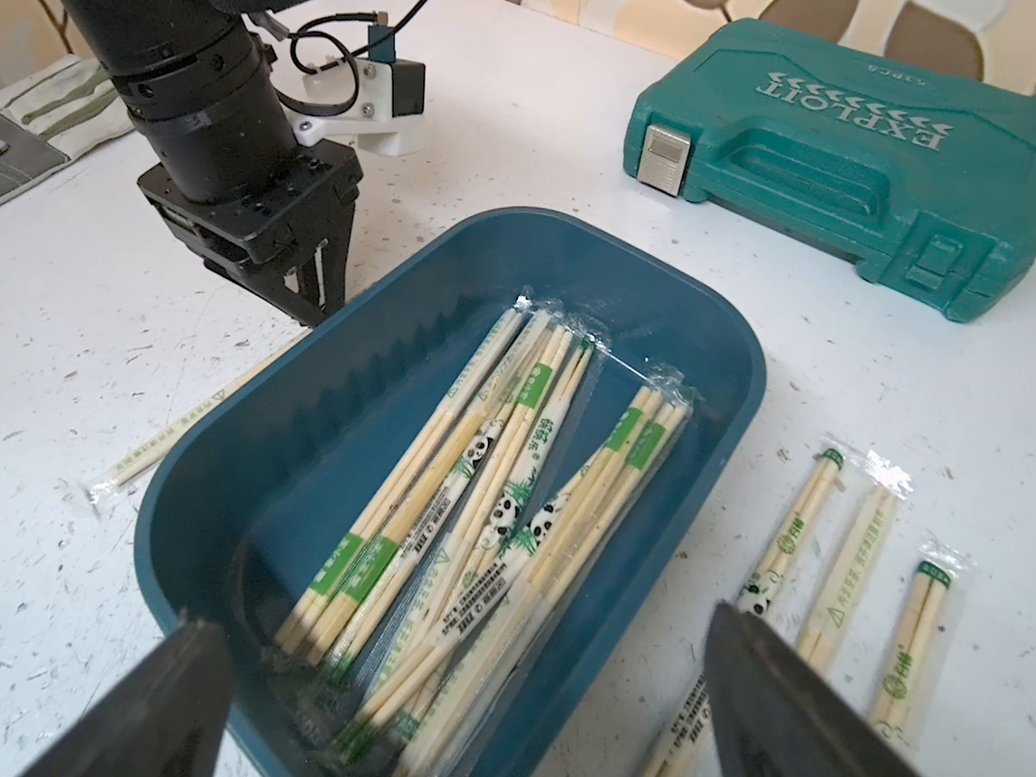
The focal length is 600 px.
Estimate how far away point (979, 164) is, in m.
0.369
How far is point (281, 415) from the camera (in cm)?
26.9
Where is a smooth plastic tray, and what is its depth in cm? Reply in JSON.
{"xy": [262, 489], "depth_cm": 27.5}
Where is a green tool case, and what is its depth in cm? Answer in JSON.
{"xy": [895, 163], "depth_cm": 37.0}
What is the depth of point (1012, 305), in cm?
36.6
